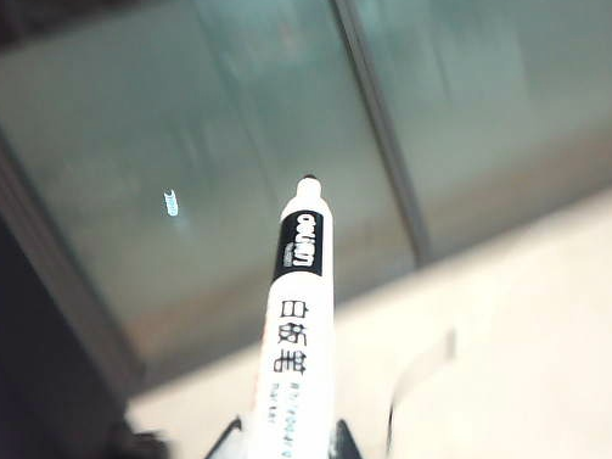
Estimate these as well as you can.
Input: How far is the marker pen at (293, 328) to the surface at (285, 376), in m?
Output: 0.014 m
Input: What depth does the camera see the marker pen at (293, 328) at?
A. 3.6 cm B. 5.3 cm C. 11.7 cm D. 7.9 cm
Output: C
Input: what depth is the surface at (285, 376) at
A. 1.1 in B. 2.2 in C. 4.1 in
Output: C
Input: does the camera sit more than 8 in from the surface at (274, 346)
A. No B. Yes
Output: A
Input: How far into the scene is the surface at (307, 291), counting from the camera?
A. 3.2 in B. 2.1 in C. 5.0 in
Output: C
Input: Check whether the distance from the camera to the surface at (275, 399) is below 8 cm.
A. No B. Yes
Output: A
